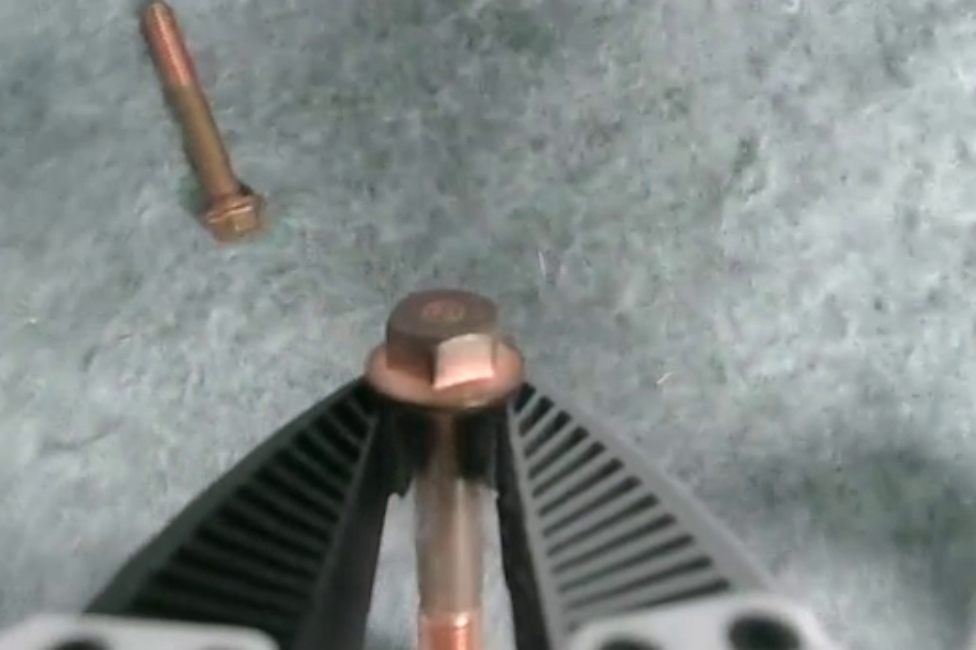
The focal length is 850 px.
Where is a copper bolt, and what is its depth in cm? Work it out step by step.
Position in the image: (232, 215)
Edges: (170, 8), (241, 238)
Span in the image = √((241 - 170)² + (238 - 8)²) = 241 px
Actual span ≈ 7.4 cm
Depth = focal length · actual span / span in the image = 850 · 7.4 / 241 = 26.1 cm
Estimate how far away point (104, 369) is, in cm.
26.8
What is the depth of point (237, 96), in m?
0.266
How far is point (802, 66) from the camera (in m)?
0.273
